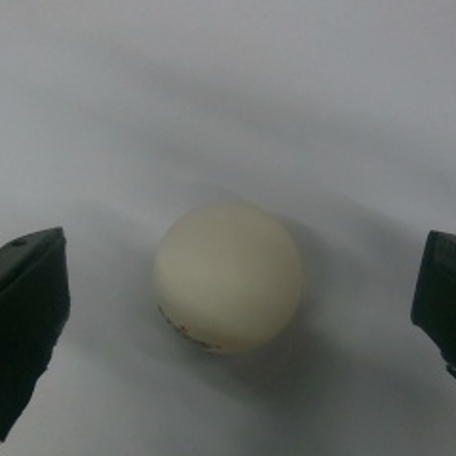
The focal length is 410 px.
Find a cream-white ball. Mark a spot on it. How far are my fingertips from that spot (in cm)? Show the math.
Where the fingertips would meet: at (231, 251), depth ≈ 11.2 cm
Cream-white ball: at (228, 276), depth ≈ 9.6 cm
Forward = object depth - fingertip depth = 9.6 - 11.2 = -1.6 cm
Right of the fingertips ≈ -0.2 cm
Down from the fingertips ≈ 0.5 cm
Distance = √(forward² + right² + down²) = √((-1.6)² + (-0.2)² + 0.5²) = 1.7 cm
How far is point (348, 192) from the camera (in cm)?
13.7
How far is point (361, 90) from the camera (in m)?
0.15
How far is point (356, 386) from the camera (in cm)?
12.1
